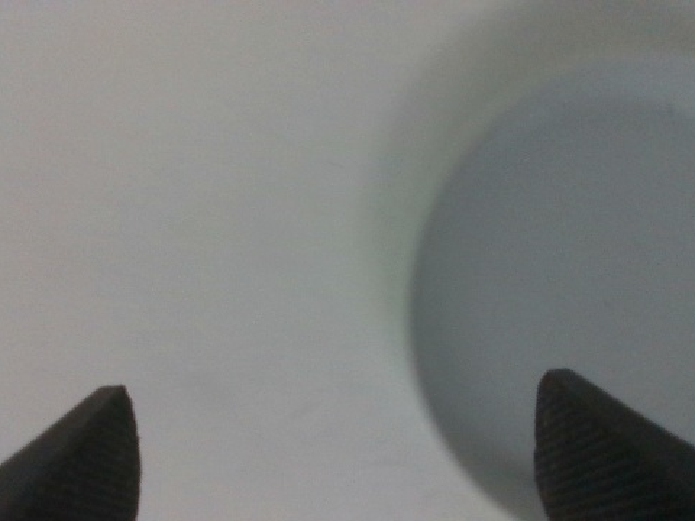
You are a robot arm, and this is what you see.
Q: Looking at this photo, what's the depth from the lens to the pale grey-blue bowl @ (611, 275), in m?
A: 0.257 m or so.
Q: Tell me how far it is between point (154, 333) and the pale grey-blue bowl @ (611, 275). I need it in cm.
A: Around 17.6 cm.
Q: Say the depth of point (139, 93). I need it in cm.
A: About 23.5 cm from the camera.
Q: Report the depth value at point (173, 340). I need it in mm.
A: Maybe 242 mm.
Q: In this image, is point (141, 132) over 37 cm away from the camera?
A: no
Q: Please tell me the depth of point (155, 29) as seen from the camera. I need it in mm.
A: Roughly 234 mm.
